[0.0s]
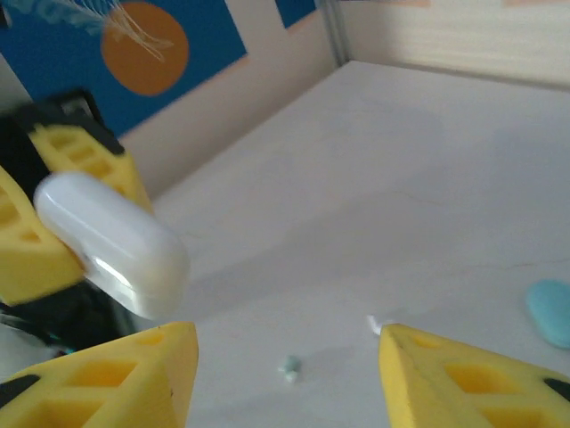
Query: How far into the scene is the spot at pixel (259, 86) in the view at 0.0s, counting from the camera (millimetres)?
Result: It's about 823mm away.
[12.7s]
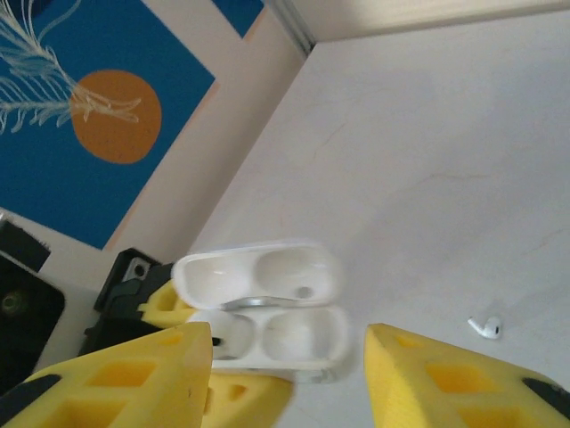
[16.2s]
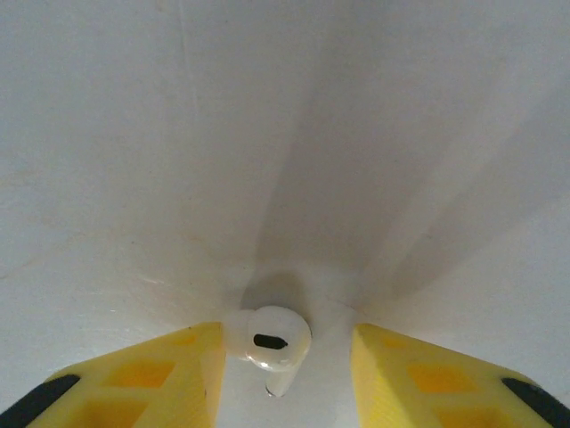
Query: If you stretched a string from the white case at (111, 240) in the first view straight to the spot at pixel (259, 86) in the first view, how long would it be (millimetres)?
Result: ~780mm
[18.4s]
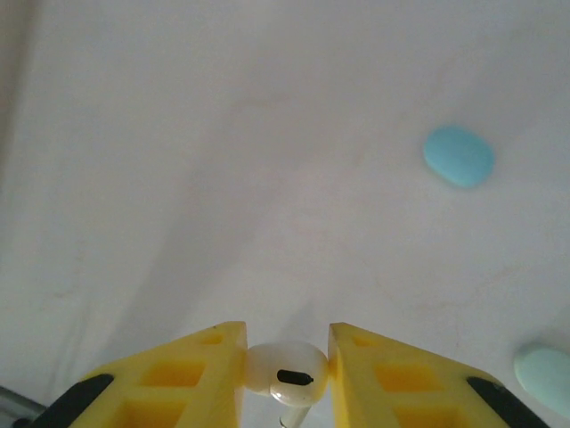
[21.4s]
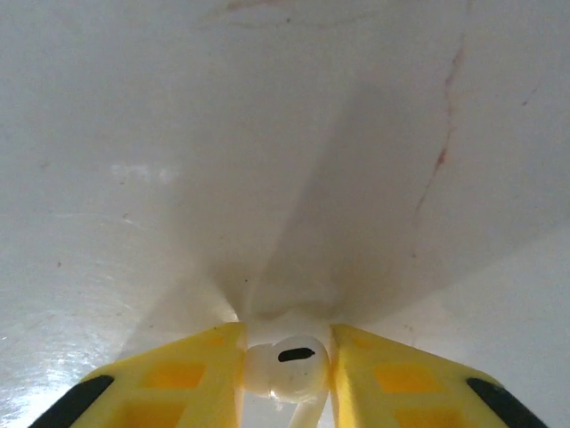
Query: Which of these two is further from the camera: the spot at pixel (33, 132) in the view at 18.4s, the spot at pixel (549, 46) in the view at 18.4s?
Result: It would be the spot at pixel (33, 132) in the view at 18.4s.
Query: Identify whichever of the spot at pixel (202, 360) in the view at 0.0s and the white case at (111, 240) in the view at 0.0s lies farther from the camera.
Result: The spot at pixel (202, 360) in the view at 0.0s is the farther one.
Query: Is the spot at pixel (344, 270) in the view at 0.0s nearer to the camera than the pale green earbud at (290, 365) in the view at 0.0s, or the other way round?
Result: That's the pale green earbud at (290, 365) in the view at 0.0s.
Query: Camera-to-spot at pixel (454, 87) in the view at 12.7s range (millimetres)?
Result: The spot at pixel (454, 87) in the view at 12.7s sits about 533mm away.
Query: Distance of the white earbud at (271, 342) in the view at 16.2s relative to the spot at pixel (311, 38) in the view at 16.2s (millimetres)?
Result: I'd say 68mm.
